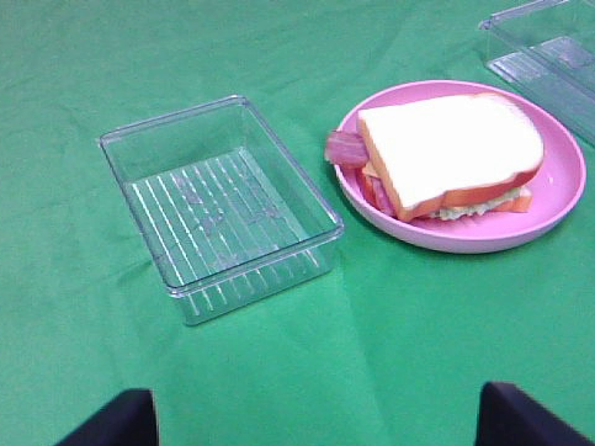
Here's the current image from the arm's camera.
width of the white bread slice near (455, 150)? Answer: 137 mm
